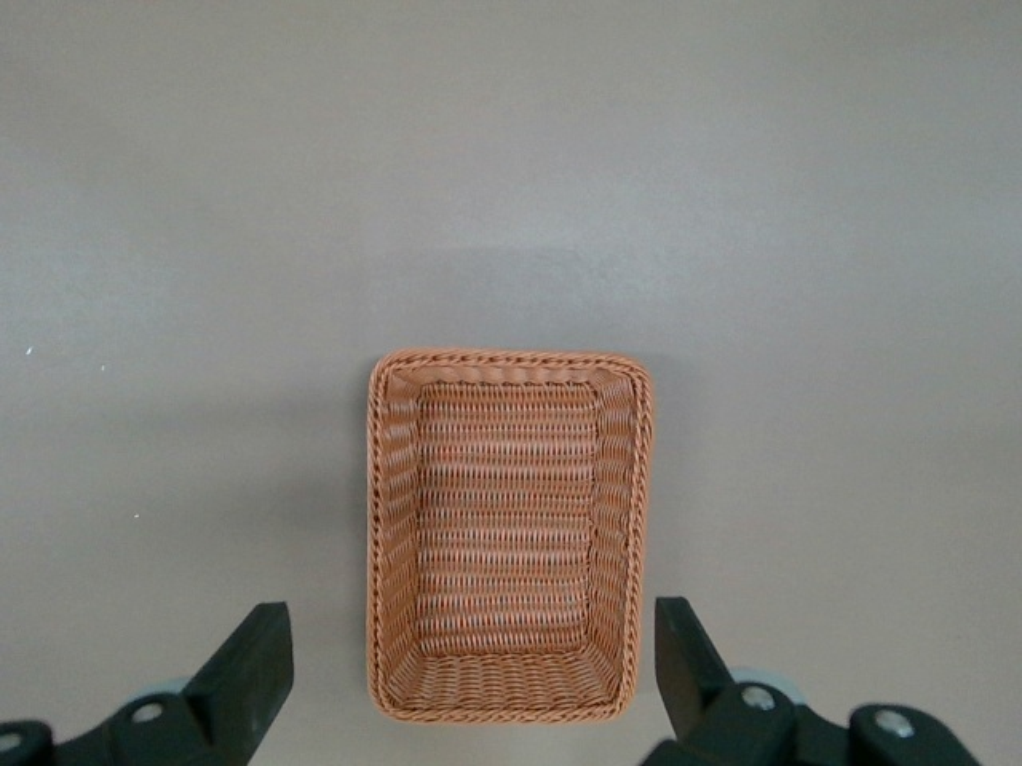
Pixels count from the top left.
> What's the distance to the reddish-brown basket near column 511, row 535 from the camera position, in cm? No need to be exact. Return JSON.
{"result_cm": 60}
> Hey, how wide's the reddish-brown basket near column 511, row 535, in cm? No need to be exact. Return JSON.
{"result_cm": 24}
